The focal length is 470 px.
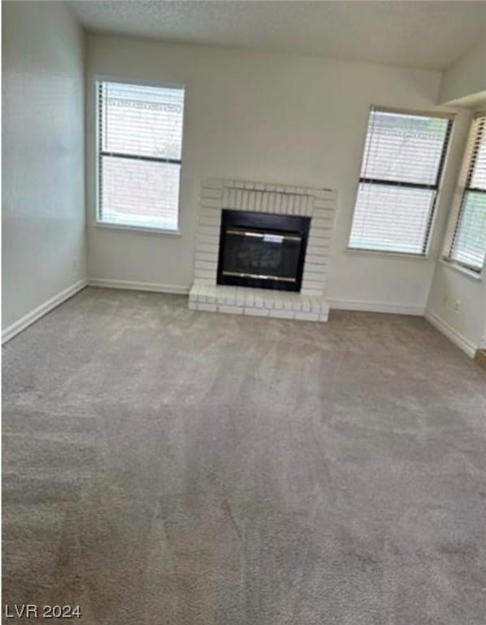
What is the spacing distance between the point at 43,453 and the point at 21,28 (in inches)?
112

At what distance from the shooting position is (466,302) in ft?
14.3

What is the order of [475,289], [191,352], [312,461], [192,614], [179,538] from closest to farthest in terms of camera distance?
[192,614], [179,538], [312,461], [191,352], [475,289]

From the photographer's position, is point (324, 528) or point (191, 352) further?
point (191, 352)

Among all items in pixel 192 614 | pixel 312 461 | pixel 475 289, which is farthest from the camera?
pixel 475 289

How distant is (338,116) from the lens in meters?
4.61

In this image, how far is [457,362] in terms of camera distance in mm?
3953

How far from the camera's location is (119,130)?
4.66 metres

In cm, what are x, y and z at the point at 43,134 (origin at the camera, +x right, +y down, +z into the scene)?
(-156, -139, 369)

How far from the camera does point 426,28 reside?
12.6ft

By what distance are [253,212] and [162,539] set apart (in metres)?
3.59

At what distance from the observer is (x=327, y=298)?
511cm

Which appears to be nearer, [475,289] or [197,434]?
[197,434]

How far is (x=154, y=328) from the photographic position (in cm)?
401

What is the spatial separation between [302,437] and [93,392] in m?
1.26

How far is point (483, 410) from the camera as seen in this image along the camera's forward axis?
3125mm

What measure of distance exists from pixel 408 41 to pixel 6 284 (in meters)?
3.80

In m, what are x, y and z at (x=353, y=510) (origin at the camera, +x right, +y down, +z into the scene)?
(0.48, 0.86, 2.06)

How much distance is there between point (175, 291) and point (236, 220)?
1.02m

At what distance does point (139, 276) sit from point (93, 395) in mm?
2441

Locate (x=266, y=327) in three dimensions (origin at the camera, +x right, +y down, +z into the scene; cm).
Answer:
(22, 14, 434)

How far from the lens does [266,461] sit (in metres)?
2.33

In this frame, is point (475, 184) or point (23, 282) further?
point (475, 184)
